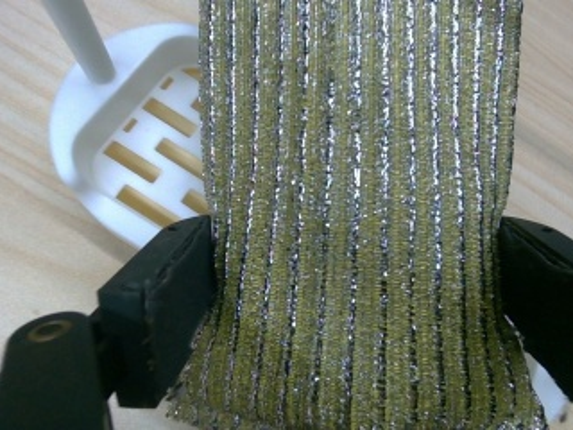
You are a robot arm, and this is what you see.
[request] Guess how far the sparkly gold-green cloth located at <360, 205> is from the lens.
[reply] The sparkly gold-green cloth located at <360, 205> sits about 8.1 centimetres away.
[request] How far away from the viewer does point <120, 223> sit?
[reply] About 11.1 centimetres from the camera.
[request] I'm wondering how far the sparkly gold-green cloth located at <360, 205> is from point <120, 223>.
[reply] Best guess: 6.8 centimetres.
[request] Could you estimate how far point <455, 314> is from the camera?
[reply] Roughly 7.8 centimetres from the viewpoint.
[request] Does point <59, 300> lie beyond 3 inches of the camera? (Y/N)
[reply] Y
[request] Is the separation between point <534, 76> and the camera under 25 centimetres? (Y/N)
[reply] Y
